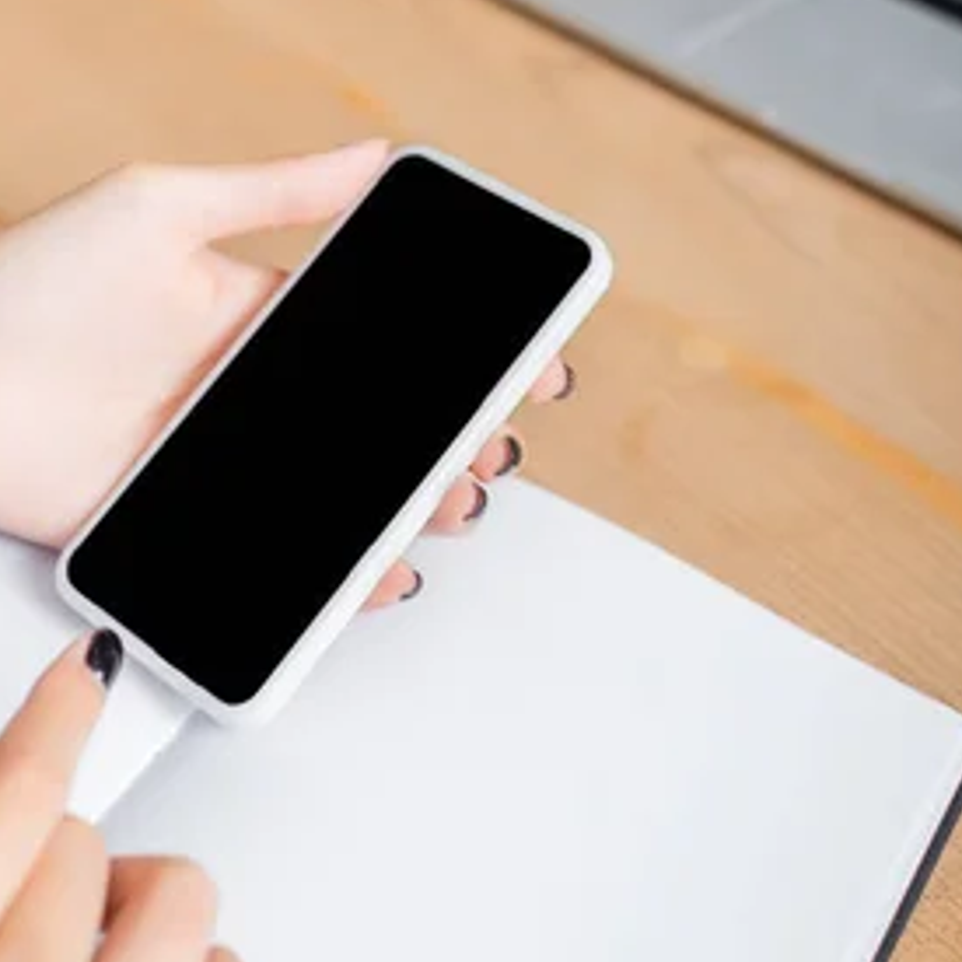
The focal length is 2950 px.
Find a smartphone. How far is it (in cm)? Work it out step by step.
Position in the image: (334, 432)
Edges: (145, 662), (529, 201)
Size in pixels = sqrt((529 - 145)**2 + (662 - 201)**2) = 600 px
True size ~ 13.2 cm
Distance = focal length * true size / size in pixels = 2950 * 13.2 / 600 = 64.9 cm
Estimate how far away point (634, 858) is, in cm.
59.9
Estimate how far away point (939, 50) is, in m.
0.797
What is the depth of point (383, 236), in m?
0.677
